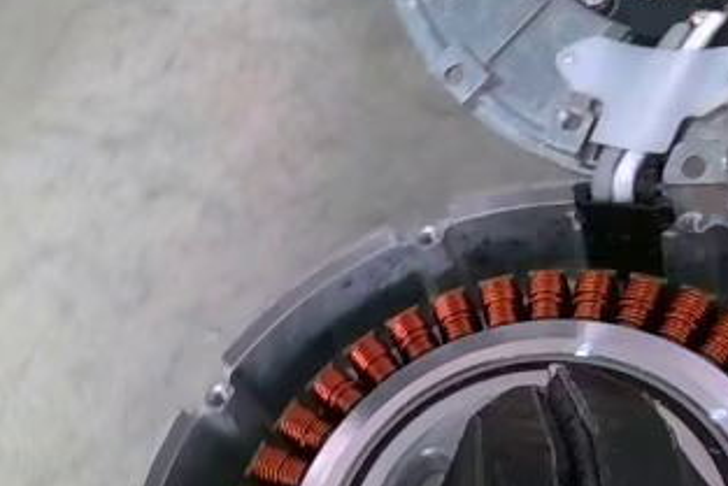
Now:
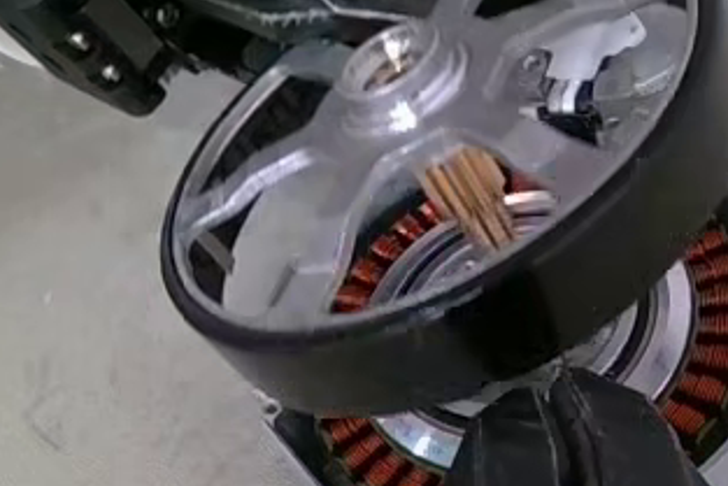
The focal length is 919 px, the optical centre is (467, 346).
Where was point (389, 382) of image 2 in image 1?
on the gripper
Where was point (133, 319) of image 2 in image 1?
out of view
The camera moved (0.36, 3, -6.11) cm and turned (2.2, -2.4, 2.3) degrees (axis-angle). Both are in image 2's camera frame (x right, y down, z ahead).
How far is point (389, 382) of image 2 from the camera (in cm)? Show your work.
Match in image 1: it moves with the camera, so can't triangulate
Depth: about 9.4 cm
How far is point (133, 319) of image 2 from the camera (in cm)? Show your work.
Match in image 1: out of view, so can't triangulate
Depth: about 22.7 cm
